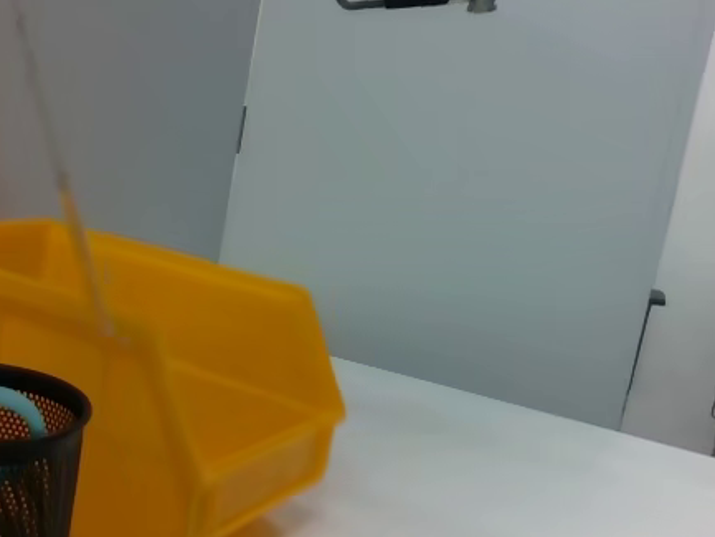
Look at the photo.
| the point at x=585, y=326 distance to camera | 943 mm |
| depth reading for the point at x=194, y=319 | 558 mm |
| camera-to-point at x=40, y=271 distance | 597 mm |
